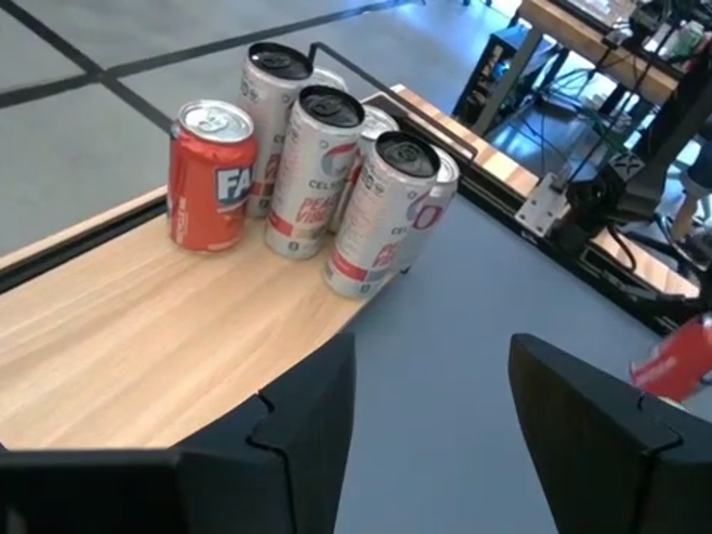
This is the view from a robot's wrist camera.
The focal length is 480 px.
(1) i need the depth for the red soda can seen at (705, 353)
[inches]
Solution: about 18.9 in
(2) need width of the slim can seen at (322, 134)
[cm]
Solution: about 5.6 cm
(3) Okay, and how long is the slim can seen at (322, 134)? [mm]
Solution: about 164 mm
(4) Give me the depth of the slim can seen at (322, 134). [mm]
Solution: about 378 mm
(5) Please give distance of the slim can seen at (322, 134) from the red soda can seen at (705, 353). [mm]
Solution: about 429 mm
